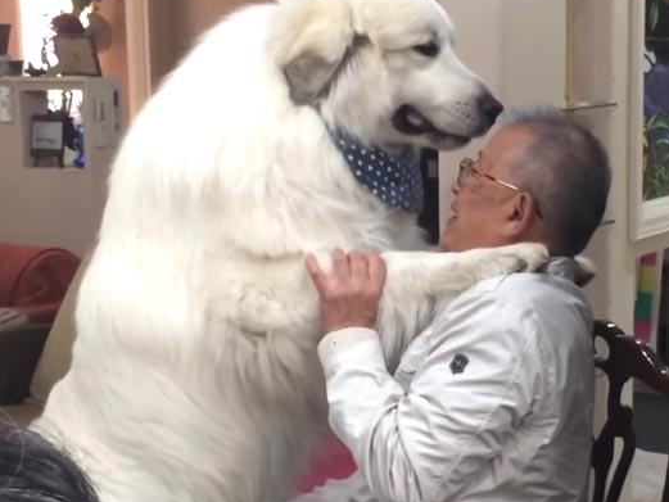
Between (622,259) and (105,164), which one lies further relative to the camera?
(105,164)

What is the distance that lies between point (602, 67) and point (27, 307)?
6.74ft

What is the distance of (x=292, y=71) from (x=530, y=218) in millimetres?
403

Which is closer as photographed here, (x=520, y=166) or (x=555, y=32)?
(x=520, y=166)

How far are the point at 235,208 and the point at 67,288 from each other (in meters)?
2.46

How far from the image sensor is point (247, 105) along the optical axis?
5.75 feet

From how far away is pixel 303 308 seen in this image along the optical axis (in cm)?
171

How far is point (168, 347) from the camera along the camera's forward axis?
1805 millimetres

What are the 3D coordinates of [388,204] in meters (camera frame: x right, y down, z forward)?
(0.08, -0.07, 1.82)

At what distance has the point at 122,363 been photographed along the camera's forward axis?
1.85 metres

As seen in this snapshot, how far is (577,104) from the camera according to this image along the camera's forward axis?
8.79 ft

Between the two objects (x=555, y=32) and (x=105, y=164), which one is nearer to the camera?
(x=555, y=32)

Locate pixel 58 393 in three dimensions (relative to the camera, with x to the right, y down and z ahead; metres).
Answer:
(-0.43, 0.22, 2.01)

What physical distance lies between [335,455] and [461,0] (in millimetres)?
1039

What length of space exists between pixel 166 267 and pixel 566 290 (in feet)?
1.92

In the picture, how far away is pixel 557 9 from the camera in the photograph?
2544mm

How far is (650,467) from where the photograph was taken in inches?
163

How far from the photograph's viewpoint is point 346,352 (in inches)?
60.2

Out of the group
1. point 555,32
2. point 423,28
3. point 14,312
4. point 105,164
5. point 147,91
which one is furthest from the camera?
point 147,91

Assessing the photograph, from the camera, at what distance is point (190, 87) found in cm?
179

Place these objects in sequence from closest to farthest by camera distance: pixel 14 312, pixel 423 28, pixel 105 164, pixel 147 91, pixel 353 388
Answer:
pixel 353 388
pixel 423 28
pixel 14 312
pixel 105 164
pixel 147 91

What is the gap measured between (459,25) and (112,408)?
1.00m

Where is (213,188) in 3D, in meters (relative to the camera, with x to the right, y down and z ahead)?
(-0.16, -0.08, 1.73)
